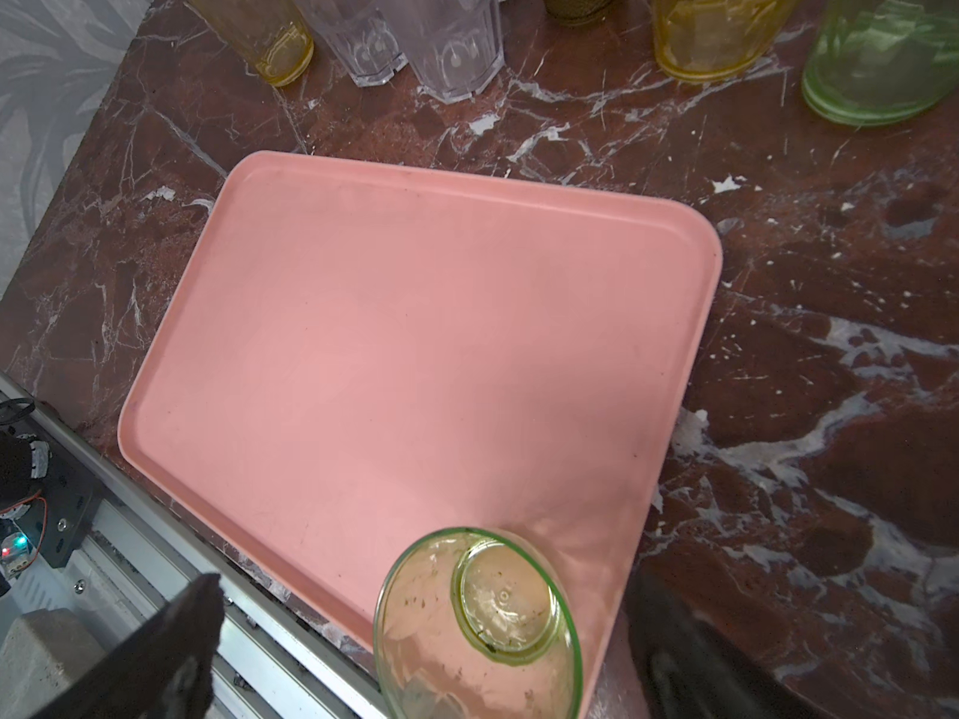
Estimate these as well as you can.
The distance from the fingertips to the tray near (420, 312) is 195 mm.
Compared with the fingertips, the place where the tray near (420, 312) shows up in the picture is higher.
